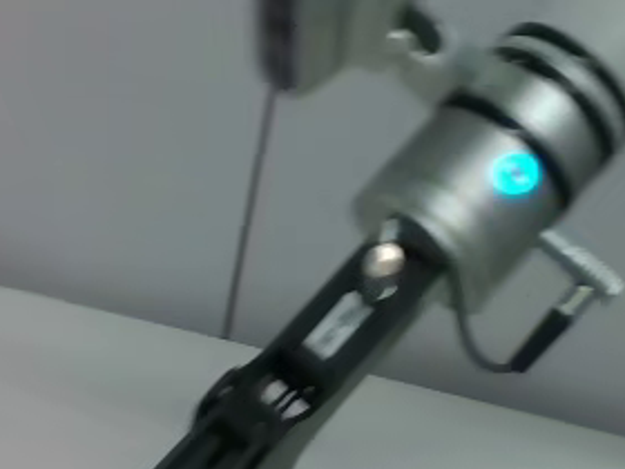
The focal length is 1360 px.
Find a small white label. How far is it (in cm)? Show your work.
Pixel: (347, 316)
Edges: (316, 351), (361, 299)
Apparent span = sqrt((361 - 316)**2 + (351 - 299)**2) = 69 px
Actual span ~ 2.2 cm
Distance from the camera = focal length * actual span / apparent span = 1360 * 2.2 / 69 = 43.4 cm
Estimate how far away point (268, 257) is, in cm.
84.3
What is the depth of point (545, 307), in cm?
81.9
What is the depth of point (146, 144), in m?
0.839
